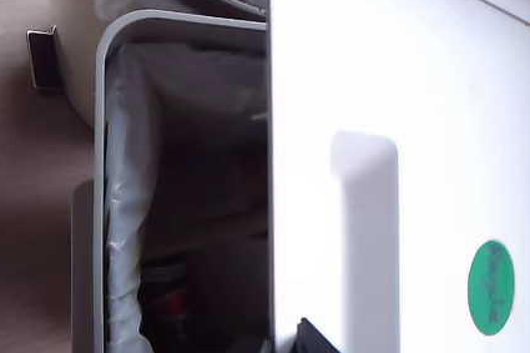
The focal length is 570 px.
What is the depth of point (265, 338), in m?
0.12
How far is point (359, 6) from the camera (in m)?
0.17
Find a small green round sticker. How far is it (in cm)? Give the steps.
Pixel: (489, 288)
Edge pixels: (491, 240), (491, 334)
Span in pixels = 334 - 240 = 94 px
Real span: about 3.6 cm
Depth = focal length * real span / span in pixels = 570 * 3.6 / 94 = 21.8 cm
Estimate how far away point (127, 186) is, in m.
0.27
